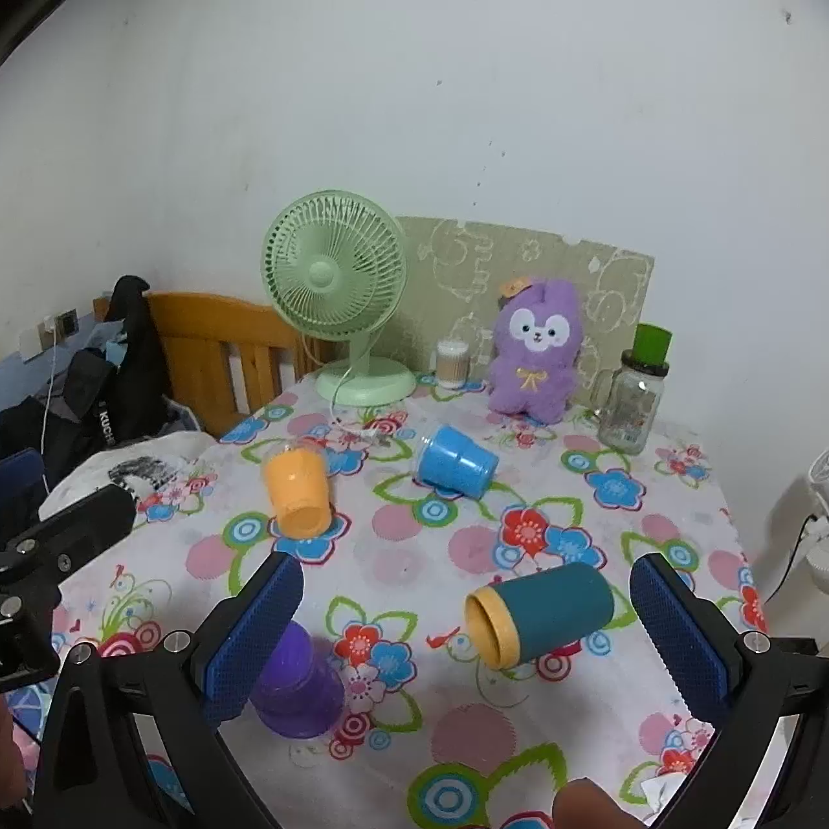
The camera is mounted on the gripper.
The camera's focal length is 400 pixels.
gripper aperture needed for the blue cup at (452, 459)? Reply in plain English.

8 cm wide.

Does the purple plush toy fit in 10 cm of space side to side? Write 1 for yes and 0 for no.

0

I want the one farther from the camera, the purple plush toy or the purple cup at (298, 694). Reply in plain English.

The purple plush toy sits farther back.

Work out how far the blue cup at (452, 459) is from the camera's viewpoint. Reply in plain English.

42 cm, roughly.

